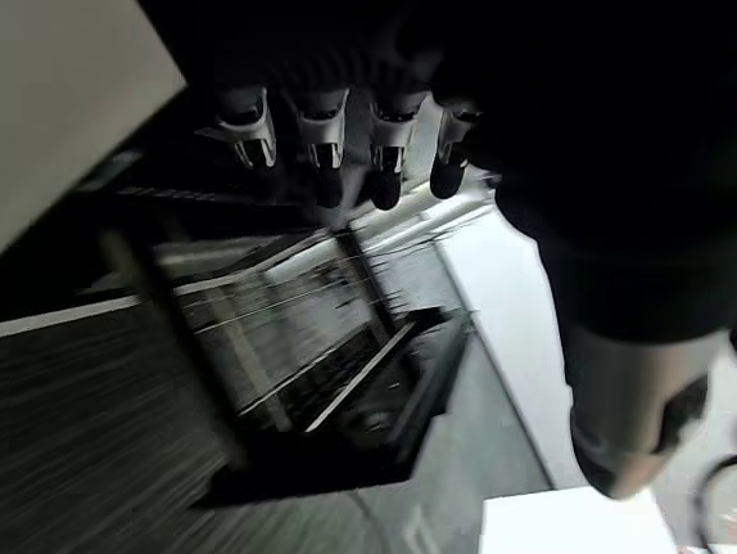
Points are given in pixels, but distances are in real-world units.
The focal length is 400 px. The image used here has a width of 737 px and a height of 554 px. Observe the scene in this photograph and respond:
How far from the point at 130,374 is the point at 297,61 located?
0.827m

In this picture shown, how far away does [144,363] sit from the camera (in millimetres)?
775

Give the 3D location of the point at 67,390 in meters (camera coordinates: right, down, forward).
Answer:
(-0.480, 0.181, 0.656)

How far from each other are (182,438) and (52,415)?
222 mm

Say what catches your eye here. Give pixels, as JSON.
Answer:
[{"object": "wire rack", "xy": [315, 333]}]

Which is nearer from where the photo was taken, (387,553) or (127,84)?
(127,84)

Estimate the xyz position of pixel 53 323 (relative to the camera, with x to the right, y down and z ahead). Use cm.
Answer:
(-51.0, 7.5, 66.9)

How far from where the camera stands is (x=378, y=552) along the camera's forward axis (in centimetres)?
110.2

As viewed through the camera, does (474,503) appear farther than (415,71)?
Yes

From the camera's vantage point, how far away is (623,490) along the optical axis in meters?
0.123

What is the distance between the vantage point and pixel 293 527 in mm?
901

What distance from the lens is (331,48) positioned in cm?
6.3

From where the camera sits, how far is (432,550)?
1318mm

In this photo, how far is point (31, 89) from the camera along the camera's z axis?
0.184m

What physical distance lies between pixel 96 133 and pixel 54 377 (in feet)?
1.915

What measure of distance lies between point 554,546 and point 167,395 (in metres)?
1.480

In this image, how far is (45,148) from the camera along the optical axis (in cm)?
23.0

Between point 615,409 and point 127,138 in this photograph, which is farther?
point 127,138
